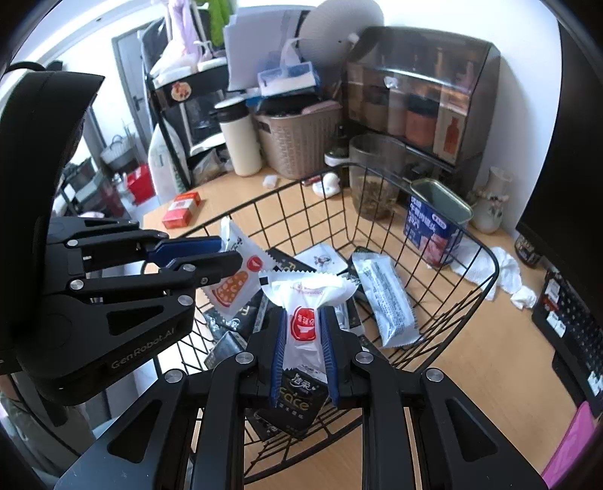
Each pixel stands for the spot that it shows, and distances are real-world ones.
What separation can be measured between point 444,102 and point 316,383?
0.334 metres

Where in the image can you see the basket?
(490,256)

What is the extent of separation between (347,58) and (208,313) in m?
0.442

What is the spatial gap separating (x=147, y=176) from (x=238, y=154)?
189.4 cm

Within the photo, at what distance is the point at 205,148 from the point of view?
27.42 inches

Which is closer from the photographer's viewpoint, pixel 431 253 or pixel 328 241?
pixel 431 253

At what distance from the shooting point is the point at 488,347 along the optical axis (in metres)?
0.193

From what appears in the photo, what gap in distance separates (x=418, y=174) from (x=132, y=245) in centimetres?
34.4

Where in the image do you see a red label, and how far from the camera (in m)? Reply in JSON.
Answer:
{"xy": [305, 320], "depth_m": 0.120}

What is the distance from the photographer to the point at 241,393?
64mm

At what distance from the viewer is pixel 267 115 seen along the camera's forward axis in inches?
14.10

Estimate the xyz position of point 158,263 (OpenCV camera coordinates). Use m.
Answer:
(-0.087, 0.006, 0.123)

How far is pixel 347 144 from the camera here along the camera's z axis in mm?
361

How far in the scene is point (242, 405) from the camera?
62mm

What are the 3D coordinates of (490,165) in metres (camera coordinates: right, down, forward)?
(0.335, -0.154, 0.288)

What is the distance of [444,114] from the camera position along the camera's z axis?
215mm

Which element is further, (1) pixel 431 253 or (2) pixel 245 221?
(2) pixel 245 221

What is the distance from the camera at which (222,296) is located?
152 millimetres
